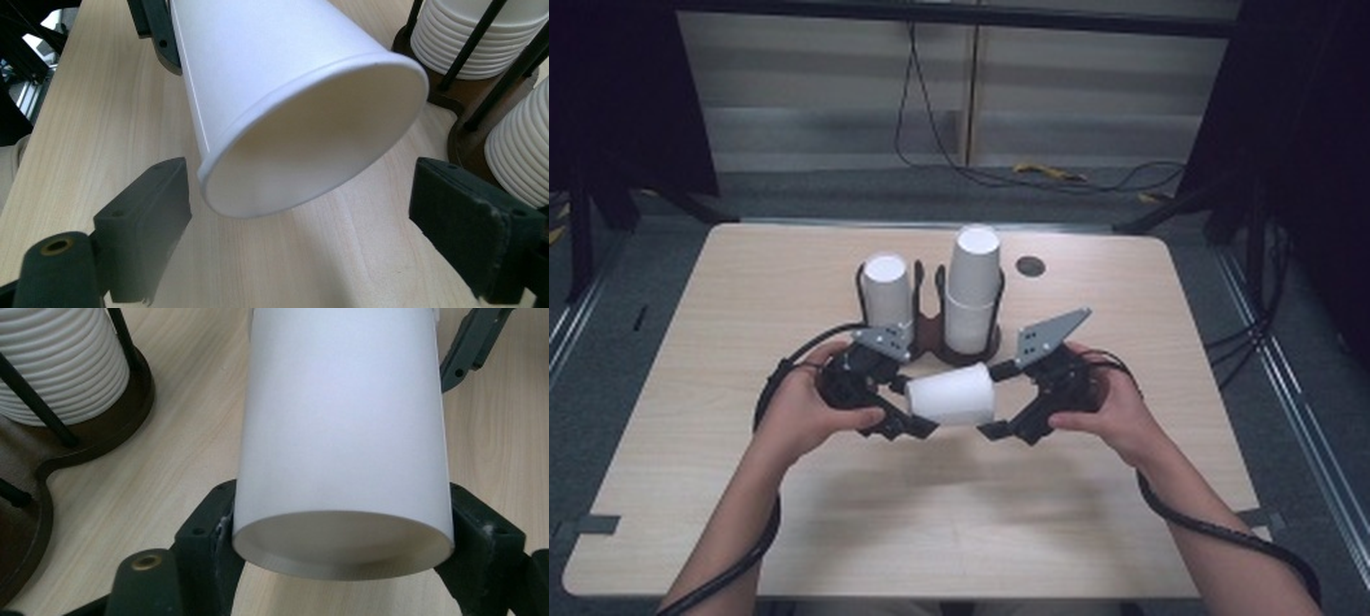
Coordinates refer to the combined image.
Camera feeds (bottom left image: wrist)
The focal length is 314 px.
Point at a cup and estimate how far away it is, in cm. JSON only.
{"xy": [342, 431], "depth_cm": 6.3}
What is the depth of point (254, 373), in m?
0.079
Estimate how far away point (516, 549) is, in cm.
6.3
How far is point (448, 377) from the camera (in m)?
0.127
